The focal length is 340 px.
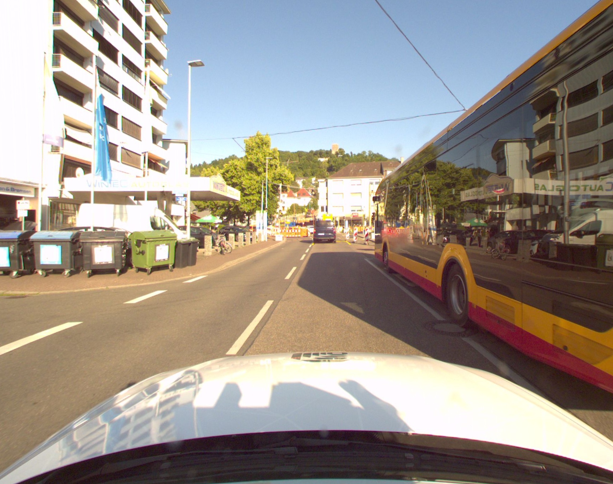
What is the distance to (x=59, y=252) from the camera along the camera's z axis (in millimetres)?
10990

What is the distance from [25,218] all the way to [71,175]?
12.2 ft

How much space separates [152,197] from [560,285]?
1179 inches

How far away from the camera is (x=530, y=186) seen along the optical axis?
3.23 metres

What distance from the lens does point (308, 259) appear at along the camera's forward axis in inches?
623

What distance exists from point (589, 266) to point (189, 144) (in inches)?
563

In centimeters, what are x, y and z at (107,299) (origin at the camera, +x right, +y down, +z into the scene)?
(-442, 124, 785)

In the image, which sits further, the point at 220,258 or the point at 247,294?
the point at 220,258

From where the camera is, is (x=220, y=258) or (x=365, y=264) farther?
(x=220, y=258)

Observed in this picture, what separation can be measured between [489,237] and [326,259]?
11723mm

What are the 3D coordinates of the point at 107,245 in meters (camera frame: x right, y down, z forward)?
(-6.34, 0.09, 11.10)

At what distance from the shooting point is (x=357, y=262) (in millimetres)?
14133

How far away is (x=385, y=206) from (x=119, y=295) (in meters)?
7.98

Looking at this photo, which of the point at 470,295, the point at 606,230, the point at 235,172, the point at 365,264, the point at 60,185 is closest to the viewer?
the point at 606,230

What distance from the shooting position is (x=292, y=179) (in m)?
44.7

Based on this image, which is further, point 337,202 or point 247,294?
point 337,202

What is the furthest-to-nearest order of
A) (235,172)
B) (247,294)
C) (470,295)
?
(235,172), (247,294), (470,295)

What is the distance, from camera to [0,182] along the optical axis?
18764mm

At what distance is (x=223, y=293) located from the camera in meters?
7.92

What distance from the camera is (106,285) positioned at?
10.1 m

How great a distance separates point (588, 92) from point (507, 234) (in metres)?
1.56

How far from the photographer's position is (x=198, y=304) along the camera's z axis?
675cm

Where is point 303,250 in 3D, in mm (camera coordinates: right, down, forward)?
(-148, 506, 21474)
